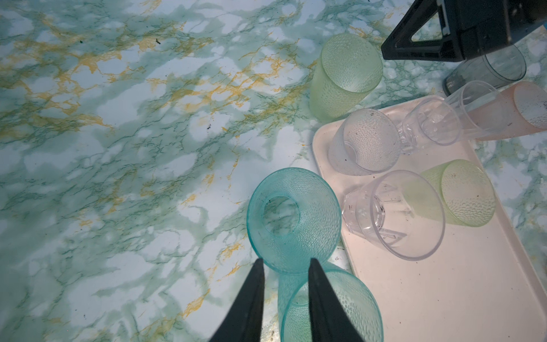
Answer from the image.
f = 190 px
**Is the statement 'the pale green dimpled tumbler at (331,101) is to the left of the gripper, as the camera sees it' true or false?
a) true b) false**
b) false

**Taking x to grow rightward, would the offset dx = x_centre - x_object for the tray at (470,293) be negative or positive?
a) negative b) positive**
a) negative

